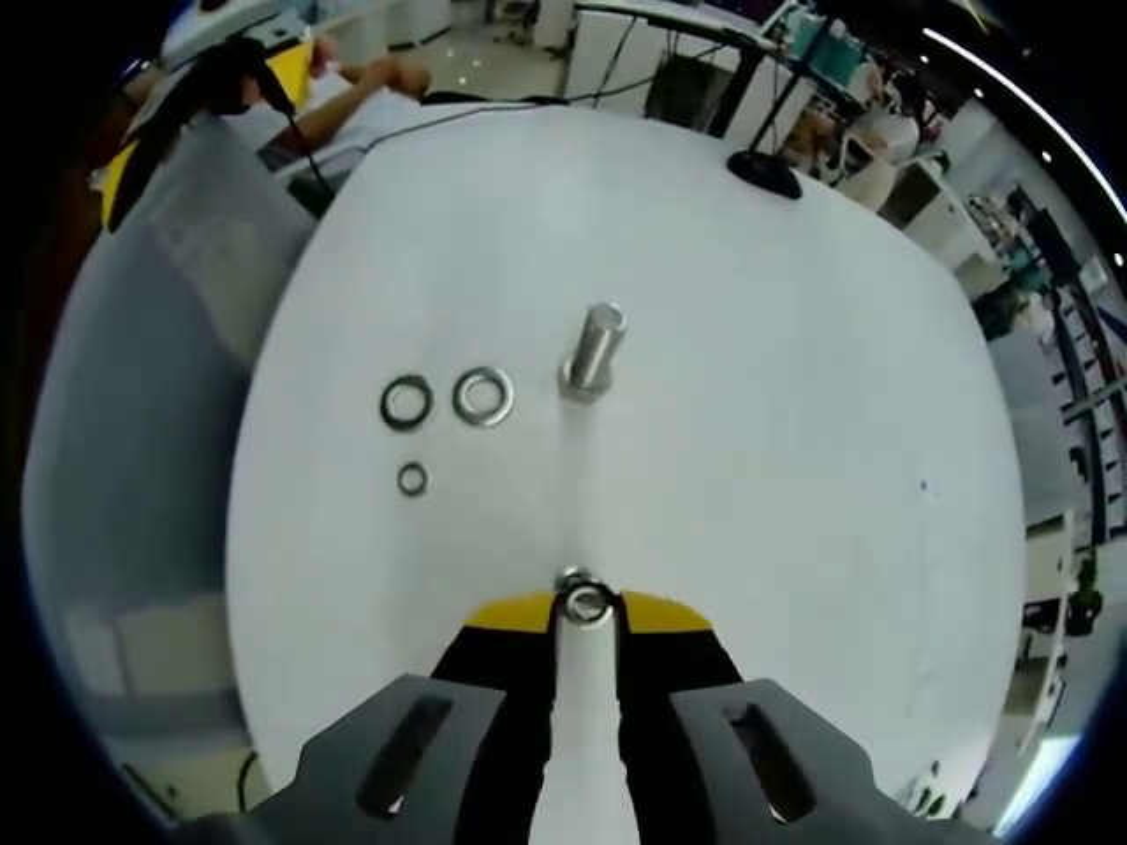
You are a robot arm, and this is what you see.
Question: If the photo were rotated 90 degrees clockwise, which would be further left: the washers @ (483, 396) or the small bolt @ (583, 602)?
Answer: the small bolt

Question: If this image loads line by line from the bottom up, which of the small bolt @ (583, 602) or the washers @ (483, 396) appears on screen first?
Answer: the small bolt

